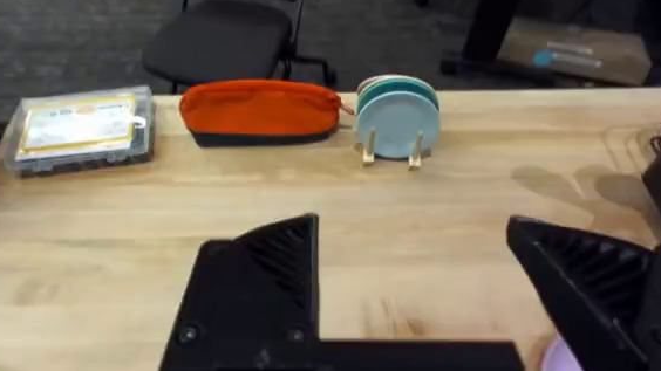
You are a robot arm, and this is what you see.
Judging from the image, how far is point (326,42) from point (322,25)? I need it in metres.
About 0.14 meters.

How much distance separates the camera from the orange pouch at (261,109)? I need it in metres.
About 0.61 meters.

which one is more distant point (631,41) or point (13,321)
Point (631,41).

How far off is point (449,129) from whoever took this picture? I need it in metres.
About 0.69 meters.

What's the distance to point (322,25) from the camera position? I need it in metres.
About 2.14 meters.

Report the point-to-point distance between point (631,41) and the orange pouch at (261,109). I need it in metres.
About 2.02 meters.

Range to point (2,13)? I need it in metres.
About 2.15 meters.

